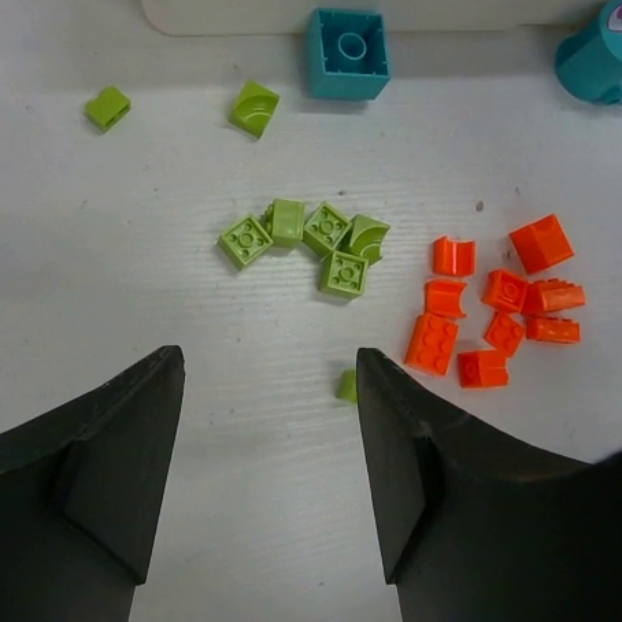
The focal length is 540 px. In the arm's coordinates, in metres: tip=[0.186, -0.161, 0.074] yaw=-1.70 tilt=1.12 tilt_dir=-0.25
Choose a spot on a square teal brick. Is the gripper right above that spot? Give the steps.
Square teal brick: at (350, 54)
Spot straight below the gripper: (243, 378)
Offset right in the picture ≈ 0.044 m
Offset up in the picture ≈ 0.143 m
Picture right, in the arm's axes = (cos(yaw), sin(yaw)) = (cos(-1.70), sin(-1.70)) = (-0.129, -0.992)
Picture up, in the arm's axes = (-sin(yaw), cos(yaw)) = (0.992, -0.129)
Move = offset right * picture right + offset up * picture up = 0.044 * (-0.129, -0.992) + 0.143 * (0.992, -0.129) = (0.136, -0.062) m
Goal = tip + move = (0.186, -0.161) + (0.136, -0.062) = (0.322, -0.223) m
Length of the move = sqrt(0.136^2 + (-0.062)^2) = 0.149 m
Lined up (within 0.02 m)? 0.149 >= 0.02, so no
